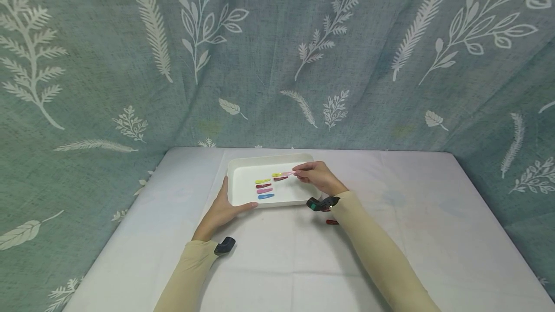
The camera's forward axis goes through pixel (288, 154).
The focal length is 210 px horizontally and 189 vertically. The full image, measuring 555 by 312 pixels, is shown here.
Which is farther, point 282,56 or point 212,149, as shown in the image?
point 212,149

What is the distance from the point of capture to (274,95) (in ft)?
1.915

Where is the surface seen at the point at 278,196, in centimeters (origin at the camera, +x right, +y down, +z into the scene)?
(-2.8, 13.3, 60.3)

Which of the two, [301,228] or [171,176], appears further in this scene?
[171,176]

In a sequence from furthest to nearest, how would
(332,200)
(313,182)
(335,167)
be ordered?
(335,167), (313,182), (332,200)

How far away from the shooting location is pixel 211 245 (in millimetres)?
466

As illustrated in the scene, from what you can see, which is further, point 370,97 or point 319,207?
point 370,97

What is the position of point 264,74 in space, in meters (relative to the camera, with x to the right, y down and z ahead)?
(-0.062, -0.238, 0.557)

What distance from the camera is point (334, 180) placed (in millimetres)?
503

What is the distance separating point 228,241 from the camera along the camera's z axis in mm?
496

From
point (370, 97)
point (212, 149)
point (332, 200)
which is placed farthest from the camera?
point (212, 149)

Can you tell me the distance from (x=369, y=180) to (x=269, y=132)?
1.188 ft

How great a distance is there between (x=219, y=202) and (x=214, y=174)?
173 millimetres

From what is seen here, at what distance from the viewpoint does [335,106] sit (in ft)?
2.037

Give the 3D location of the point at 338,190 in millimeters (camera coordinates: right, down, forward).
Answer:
(121, 93, 499)

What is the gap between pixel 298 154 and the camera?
691 mm

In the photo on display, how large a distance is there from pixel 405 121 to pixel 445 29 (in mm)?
268

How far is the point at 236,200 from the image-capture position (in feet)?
1.976

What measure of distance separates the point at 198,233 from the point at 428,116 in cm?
71.9

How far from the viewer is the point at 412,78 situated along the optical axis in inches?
21.56

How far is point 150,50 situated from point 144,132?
272mm

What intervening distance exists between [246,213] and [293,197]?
0.140 m

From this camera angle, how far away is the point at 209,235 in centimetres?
47.6
